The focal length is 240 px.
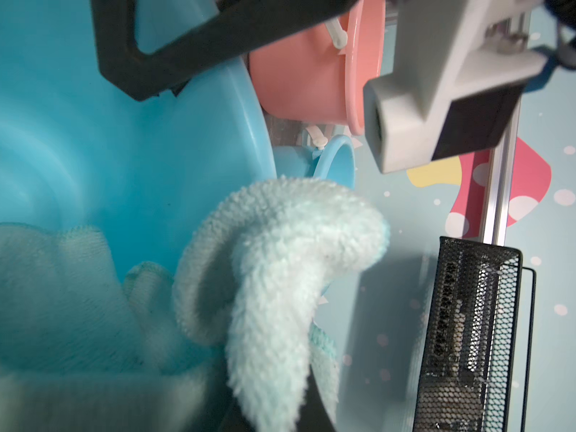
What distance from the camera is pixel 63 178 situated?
154 millimetres

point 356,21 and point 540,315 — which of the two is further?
point 540,315

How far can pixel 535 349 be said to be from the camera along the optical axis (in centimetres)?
45.6

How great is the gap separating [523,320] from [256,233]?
2.010ft

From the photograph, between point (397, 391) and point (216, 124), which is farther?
point (397, 391)

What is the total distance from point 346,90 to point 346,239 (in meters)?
0.332

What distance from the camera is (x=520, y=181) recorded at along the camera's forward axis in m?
0.514

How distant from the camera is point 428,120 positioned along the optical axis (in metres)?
0.090

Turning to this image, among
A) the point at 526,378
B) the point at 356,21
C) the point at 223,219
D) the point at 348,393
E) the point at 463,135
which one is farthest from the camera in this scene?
the point at 348,393

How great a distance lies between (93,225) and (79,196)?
0.022 metres

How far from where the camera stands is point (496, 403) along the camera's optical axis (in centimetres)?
31.5

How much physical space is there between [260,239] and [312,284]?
18 millimetres

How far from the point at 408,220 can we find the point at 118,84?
59.6 centimetres

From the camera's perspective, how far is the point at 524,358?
1.497ft

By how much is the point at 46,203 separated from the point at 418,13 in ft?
0.743

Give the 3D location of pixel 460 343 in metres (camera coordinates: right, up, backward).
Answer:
(0.231, -0.161, -0.345)

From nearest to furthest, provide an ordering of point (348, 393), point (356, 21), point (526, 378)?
1. point (356, 21)
2. point (526, 378)
3. point (348, 393)

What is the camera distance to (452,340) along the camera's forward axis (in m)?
0.348

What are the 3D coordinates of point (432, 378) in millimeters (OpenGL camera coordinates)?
(193, -204, -343)

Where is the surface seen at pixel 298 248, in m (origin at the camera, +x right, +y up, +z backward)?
(0.002, -0.007, -0.061)

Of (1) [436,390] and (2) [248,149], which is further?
(1) [436,390]

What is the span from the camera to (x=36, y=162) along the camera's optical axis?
0.147 metres

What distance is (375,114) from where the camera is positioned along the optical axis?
0.343 feet
